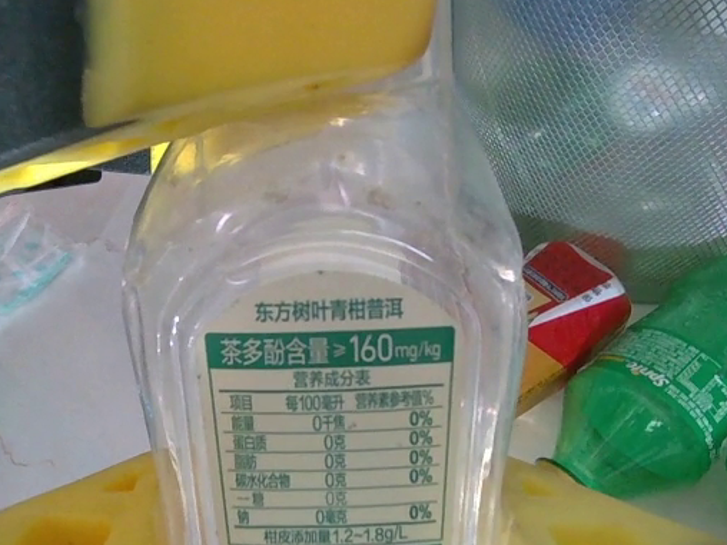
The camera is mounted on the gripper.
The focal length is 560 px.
Query: How far is point x=88, y=213 beyond point x=520, y=12 as seen from the camera (cm)? Reply in plain English.
Result: Just about 21.6 cm.
Query: Say the depth of the green-and-white label at x=328, y=424. In cm, please. Reply in plain English.
Result: Maybe 6.8 cm.
Query: Give the depth of point x=192, y=348 relative to the camera. In cm, please. Reply in plain English.
Result: Close to 6.6 cm.
